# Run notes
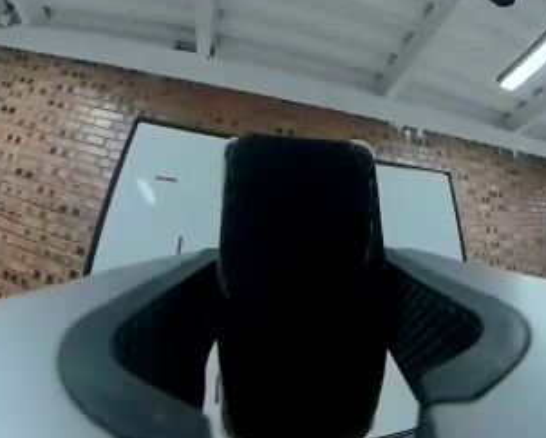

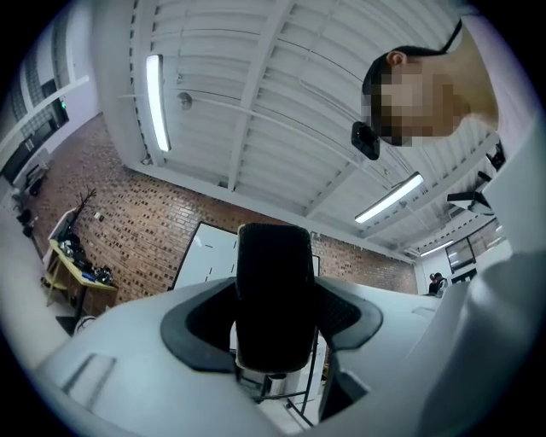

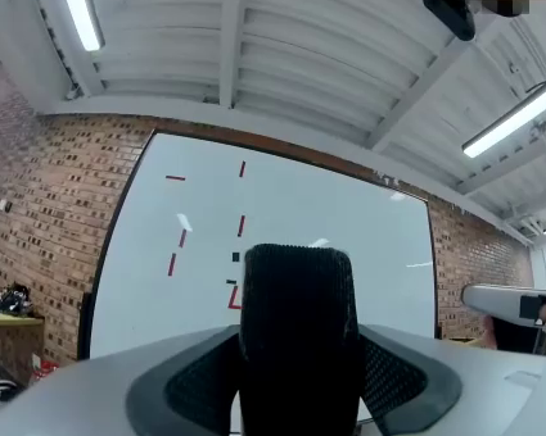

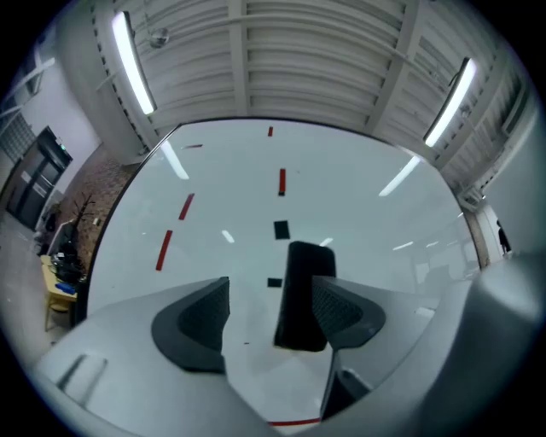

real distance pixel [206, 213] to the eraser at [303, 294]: 6.9 inches
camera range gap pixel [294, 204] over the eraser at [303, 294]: 2.4 inches
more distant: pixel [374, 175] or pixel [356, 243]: Pixel [374, 175]
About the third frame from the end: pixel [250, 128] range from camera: 56.8 inches
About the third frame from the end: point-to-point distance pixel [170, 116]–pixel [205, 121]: 24.6 inches
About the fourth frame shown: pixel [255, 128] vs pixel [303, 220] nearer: Pixel [303, 220]
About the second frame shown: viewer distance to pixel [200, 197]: 74.6 inches
